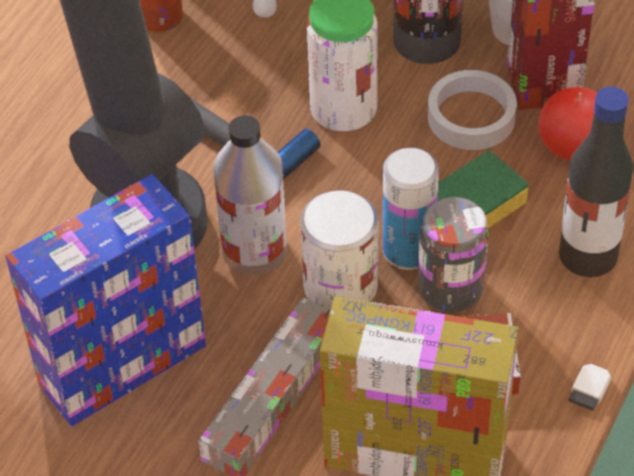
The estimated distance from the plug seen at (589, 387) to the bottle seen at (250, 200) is 0.37 metres.
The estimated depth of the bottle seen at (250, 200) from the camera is 1.73 metres.
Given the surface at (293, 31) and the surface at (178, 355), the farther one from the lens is the surface at (293, 31).
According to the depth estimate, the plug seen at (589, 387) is 1.72 metres from the camera.
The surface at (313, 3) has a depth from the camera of 1.85 metres.
